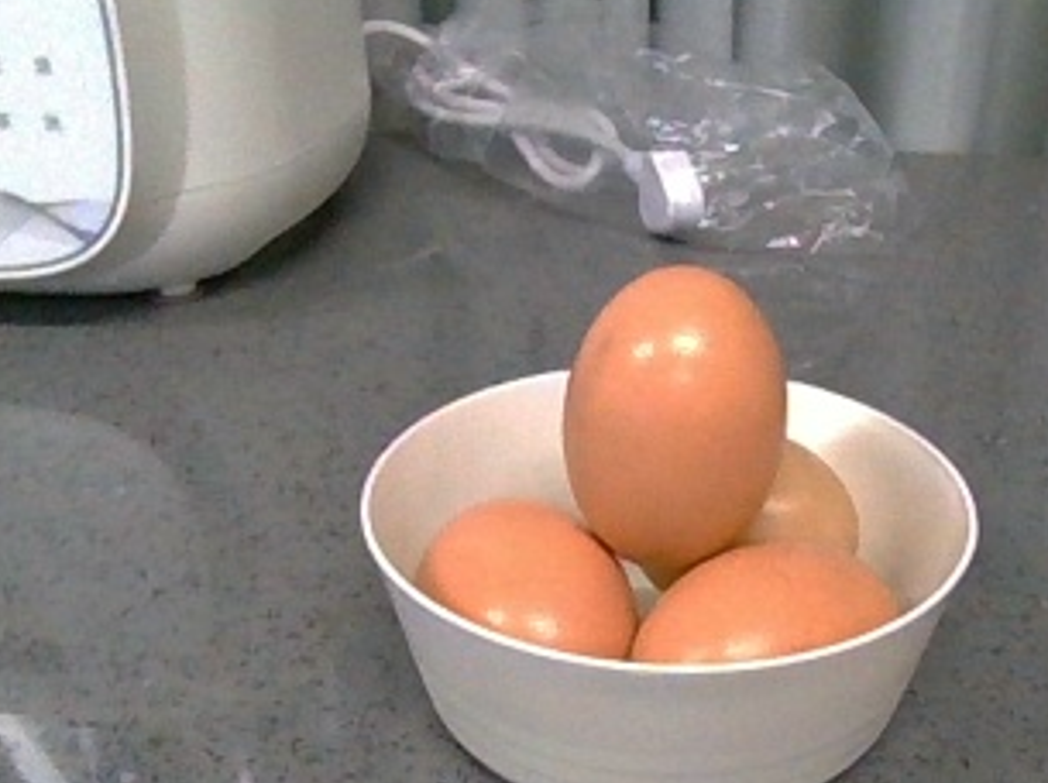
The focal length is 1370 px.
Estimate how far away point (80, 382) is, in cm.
42.8
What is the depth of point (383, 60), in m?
0.66
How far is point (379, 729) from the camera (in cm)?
28.2
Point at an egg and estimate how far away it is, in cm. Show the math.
Position in the image: (506, 564)
Opposite edges: (433, 540), (633, 602)
Span in the image = sqrt((633 - 433)^2 + (602 - 540)^2) = 209 px
Physical span: about 4.1 cm
Depth = focal length * physical span / span in the image = 1370 * 4.1 / 209 = 26.9 cm
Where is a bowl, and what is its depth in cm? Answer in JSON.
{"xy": [606, 736], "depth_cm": 23.6}
